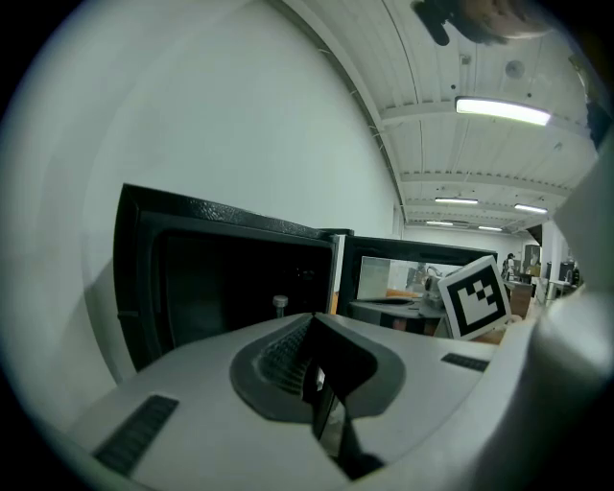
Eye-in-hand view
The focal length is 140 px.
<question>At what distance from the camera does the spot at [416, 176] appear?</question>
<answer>272.4 centimetres</answer>
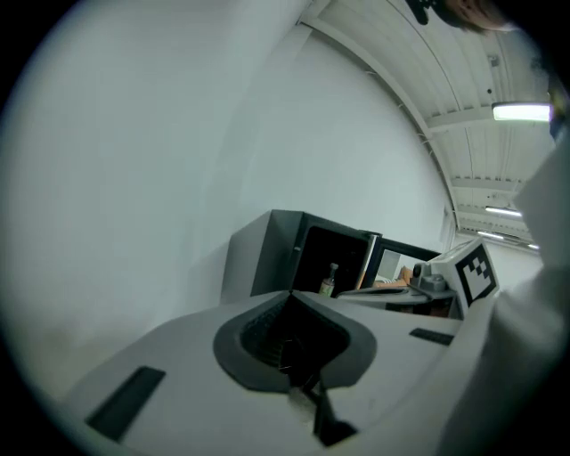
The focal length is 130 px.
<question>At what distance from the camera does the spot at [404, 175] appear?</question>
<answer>113.9 centimetres</answer>
